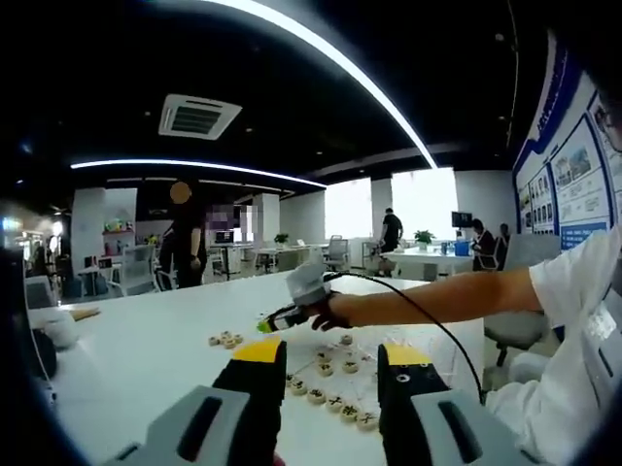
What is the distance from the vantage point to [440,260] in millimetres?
2049

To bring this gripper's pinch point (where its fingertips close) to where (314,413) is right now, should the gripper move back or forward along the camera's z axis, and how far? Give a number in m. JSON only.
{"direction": "forward", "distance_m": 0.094}

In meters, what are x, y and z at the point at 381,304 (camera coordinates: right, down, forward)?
(0.100, 0.094, 0.349)

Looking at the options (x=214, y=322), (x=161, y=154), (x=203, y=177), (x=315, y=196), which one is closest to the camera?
(x=214, y=322)

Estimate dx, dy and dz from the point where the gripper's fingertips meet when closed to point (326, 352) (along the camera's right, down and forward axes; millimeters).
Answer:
(4, 148, 245)

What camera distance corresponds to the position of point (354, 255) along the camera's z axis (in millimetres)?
5407

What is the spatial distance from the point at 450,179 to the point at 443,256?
10.072ft

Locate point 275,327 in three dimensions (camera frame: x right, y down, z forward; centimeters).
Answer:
(-10.1, 15.4, 38.9)

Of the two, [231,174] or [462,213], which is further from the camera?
[231,174]

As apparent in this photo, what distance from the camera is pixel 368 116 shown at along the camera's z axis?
8.537 ft

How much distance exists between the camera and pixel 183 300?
68.4cm

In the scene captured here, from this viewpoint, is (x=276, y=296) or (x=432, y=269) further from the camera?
(x=432, y=269)

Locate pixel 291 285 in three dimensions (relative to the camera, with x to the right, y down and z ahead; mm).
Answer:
(-64, 64, 377)

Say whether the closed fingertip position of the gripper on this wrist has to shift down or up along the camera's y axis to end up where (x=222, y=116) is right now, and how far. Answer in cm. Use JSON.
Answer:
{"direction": "up", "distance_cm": 165.5}

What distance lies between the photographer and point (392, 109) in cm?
194.9

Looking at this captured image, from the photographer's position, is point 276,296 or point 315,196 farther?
point 315,196

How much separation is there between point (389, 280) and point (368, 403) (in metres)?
0.86

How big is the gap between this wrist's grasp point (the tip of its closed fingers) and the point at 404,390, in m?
0.07

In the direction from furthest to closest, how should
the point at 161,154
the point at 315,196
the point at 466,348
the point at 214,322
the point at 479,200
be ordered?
the point at 315,196
the point at 479,200
the point at 161,154
the point at 214,322
the point at 466,348

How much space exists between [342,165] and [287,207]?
2.57 m

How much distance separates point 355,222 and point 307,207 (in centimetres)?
178.4

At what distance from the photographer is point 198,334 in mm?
431

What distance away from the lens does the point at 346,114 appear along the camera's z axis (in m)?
2.56

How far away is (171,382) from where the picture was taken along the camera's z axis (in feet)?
0.74

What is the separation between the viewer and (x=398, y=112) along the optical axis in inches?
78.75

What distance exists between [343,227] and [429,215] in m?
2.42

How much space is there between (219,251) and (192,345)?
15.645 feet
